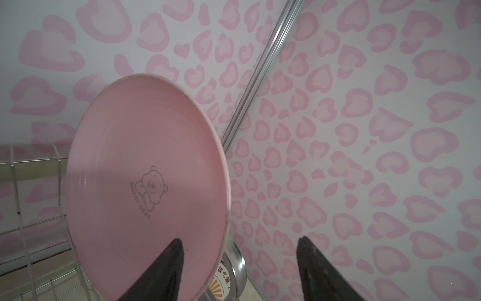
what sideways move puts the gripper in line with the pink plate at <145, 161>?
Options: left by 95 mm | right by 95 mm

left by 95 mm

Along the gripper's pointing direction, how far is the fingertip plane from the pink plate at <145, 161>?
Options: 348 mm | 47 mm | 178 mm | 91 mm

91 mm

